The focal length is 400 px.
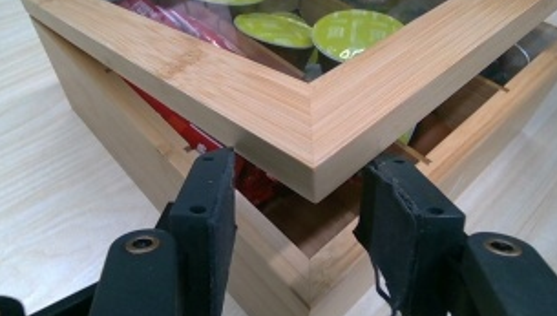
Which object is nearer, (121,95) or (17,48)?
(121,95)

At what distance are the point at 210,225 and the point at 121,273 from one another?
0.058ft

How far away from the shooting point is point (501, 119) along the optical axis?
0.18 metres

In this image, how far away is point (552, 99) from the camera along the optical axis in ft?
1.01

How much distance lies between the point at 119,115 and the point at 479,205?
8.27 inches

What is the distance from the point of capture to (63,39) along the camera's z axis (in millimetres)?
212

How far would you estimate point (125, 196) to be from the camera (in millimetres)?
235

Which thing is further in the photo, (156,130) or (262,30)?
(262,30)

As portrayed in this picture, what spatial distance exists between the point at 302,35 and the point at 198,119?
0.415ft

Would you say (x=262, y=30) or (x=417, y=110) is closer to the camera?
(x=417, y=110)

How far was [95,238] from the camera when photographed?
0.709ft

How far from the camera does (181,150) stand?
0.16 metres

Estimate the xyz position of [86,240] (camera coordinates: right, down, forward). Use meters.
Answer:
(-0.106, 0.046, 0.215)

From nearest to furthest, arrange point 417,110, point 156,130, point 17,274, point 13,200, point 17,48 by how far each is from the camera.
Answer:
point 417,110 → point 156,130 → point 17,274 → point 13,200 → point 17,48

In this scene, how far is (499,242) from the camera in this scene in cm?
6.9

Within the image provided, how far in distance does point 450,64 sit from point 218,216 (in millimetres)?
76

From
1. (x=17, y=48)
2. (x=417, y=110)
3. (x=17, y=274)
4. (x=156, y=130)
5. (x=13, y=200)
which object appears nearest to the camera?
(x=417, y=110)

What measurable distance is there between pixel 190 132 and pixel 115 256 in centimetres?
12.1

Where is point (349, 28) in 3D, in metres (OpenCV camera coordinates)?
(0.038, -0.069, 0.214)

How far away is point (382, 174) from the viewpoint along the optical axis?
88mm

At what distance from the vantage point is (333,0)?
245 mm

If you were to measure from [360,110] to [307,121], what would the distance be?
13 mm

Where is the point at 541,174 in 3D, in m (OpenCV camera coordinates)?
(0.170, 0.011, 0.259)
